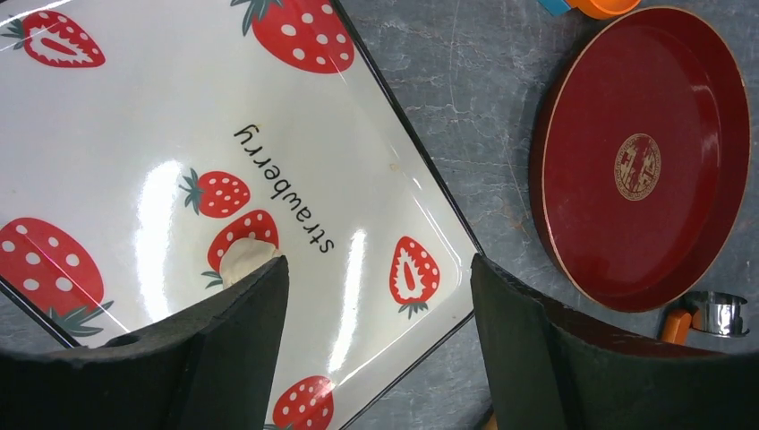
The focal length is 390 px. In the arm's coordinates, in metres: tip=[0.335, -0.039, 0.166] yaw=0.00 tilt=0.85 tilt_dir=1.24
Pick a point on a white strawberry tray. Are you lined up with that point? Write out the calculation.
White strawberry tray: pixel (201, 121)
Spot straight below the gripper: (311, 224)
Gap right in the image ≈ -0.072 m
Gap up in the image ≈ 0.072 m
Image right, in the arm's axes = (cos(yaw), sin(yaw)) = (cos(0.00), sin(0.00)) = (1.000, 0.000)
Image up, in the arm's axes = (-sin(yaw), cos(yaw)) = (0.000, 1.000)
Move = gap right × image right + gap up × image up = -0.072 × (1.000, 0.000) + 0.072 × (0.000, 1.000) = (-0.072, 0.072) m
New position = tip + move = (0.335, -0.039) + (-0.072, 0.072) = (0.263, 0.033) m
Distance to move = √((-0.072)² + 0.072²) = 0.102 m
Lined up (within 0.02 m)? 0.102 ≥ 0.02, so no
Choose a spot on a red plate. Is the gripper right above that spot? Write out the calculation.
Red plate: pixel (641, 145)
Spot straight below the gripper: (311, 224)
Gap right in the image ≈ 0.344 m
Gap up in the image ≈ 0.072 m
Image right, in the arm's axes = (cos(yaw), sin(yaw)) = (cos(0.00), sin(0.00)) = (1.000, 0.000)
Image up, in the arm's axes = (-sin(yaw), cos(yaw)) = (0.000, 1.000)
Move = gap right × image right + gap up × image up = 0.344 × (1.000, 0.000) + 0.072 × (0.000, 1.000) = (0.344, 0.072) m
New position = tip + move = (0.335, -0.039) + (0.344, 0.072) = (0.679, 0.033) m
Distance to move = √(0.344² + 0.072²) = 0.351 m
Lined up (within 0.02 m)? 0.351 ≥ 0.02, so no
